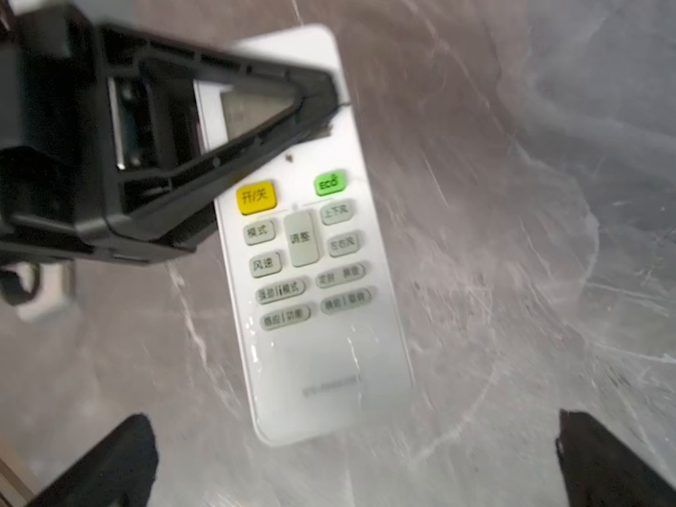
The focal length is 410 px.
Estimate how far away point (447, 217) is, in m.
0.353
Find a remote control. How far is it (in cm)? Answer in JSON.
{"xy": [310, 275], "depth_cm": 14.0}
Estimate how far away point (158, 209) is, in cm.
12.6
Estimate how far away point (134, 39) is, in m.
0.135
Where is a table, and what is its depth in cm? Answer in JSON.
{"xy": [673, 159], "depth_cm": 31.8}
